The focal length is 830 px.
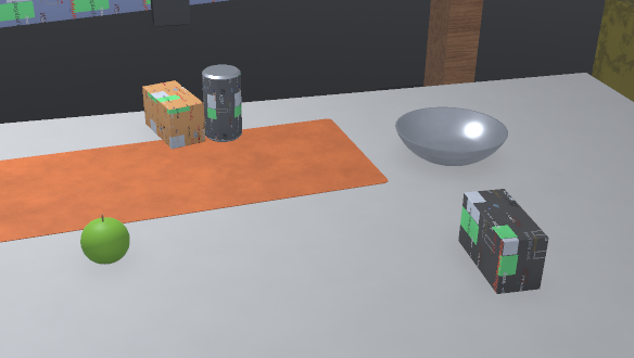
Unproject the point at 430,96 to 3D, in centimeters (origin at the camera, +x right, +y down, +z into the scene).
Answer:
(22.5, -16.5, 166.2)

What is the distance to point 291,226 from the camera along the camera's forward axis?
1.200m

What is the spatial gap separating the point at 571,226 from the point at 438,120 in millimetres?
349

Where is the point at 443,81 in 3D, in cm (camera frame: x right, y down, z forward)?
(43.6, -33.6, 288.9)

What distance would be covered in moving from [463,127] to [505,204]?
1.255 ft

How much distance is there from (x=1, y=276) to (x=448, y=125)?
0.793m

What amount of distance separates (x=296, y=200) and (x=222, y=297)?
0.897ft

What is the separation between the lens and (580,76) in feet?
5.822

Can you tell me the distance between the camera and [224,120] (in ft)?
4.683

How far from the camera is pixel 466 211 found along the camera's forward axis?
3.720 ft

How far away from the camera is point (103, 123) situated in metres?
1.518

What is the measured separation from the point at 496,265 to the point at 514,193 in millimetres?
277

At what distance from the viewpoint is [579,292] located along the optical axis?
3.501ft

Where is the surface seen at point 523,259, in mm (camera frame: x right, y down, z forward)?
(258, 101, 1042)

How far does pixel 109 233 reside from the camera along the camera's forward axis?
3.513 feet

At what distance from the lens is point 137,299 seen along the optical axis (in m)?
1.031

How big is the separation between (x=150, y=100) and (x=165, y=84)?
51mm

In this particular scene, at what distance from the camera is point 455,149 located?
4.702 ft

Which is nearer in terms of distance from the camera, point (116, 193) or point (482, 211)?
point (482, 211)
